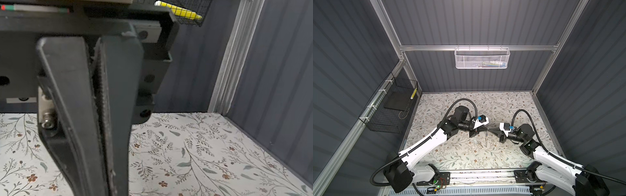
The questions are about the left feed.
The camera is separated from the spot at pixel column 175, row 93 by 87 centimetres.
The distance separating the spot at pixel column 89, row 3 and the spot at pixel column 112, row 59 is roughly 3 centimetres.
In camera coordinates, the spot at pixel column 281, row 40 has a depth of 77 centimetres.
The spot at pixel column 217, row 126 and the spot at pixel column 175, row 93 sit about 16 centimetres from each other.
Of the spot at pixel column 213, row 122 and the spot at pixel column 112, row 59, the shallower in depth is the spot at pixel column 112, row 59.
